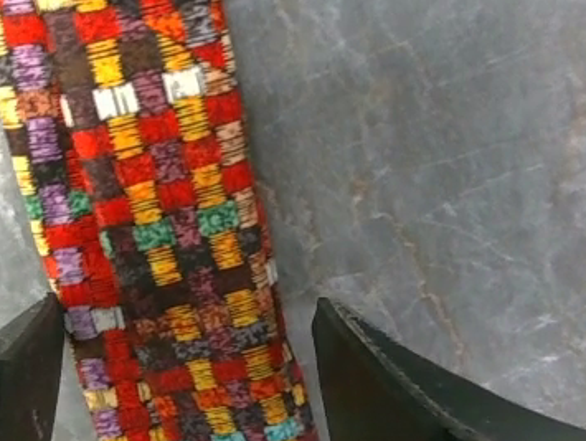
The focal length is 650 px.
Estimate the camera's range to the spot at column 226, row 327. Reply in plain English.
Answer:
From the viewpoint of this photo, the spot at column 226, row 327 is 14.9 centimetres away.
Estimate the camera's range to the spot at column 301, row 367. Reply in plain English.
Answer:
From the viewpoint of this photo, the spot at column 301, row 367 is 16.4 centimetres away.
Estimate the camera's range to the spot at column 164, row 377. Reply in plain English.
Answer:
From the viewpoint of this photo, the spot at column 164, row 377 is 15.0 centimetres away.
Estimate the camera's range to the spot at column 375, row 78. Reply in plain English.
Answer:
From the viewpoint of this photo, the spot at column 375, row 78 is 14.4 centimetres away.
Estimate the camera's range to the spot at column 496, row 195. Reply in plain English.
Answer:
From the viewpoint of this photo, the spot at column 496, row 195 is 16.1 centimetres away.
